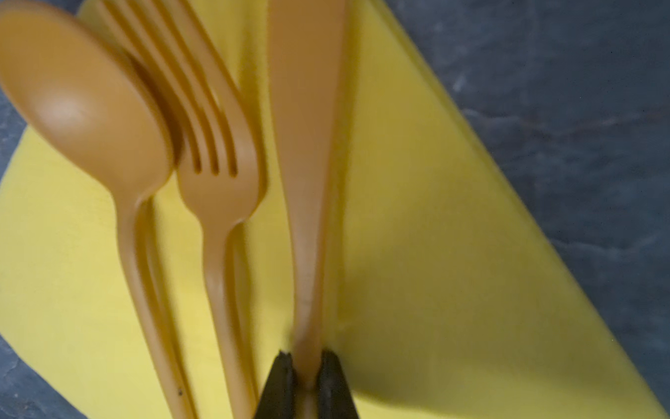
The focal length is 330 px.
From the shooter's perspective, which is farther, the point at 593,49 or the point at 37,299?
the point at 37,299

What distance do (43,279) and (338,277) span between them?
11.8 cm

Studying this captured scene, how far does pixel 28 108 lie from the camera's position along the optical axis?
0.224ft

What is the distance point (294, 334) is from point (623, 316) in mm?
68

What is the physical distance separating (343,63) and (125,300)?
10.4cm

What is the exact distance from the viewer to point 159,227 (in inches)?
3.53

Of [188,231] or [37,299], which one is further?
[37,299]

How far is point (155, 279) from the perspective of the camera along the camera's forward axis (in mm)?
99

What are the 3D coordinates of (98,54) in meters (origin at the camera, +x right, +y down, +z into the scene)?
(-0.044, -0.027, 0.057)

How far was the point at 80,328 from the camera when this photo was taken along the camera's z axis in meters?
0.127

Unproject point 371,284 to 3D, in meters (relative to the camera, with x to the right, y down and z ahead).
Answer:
(0.008, 0.016, 0.082)

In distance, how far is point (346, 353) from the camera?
9.4 cm

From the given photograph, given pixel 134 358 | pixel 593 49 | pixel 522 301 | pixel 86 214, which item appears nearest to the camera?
pixel 593 49

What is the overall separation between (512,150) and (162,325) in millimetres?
106

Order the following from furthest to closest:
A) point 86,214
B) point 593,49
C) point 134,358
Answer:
point 134,358
point 86,214
point 593,49

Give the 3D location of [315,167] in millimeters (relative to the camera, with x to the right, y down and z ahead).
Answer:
(-4, -8, 66)

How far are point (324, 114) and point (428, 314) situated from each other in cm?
5.0

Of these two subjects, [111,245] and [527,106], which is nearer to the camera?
[527,106]

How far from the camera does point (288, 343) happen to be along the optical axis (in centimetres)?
9.8

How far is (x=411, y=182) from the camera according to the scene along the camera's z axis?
69 millimetres

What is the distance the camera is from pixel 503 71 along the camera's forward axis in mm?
58

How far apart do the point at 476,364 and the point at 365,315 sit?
2.7cm

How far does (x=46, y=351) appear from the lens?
143mm
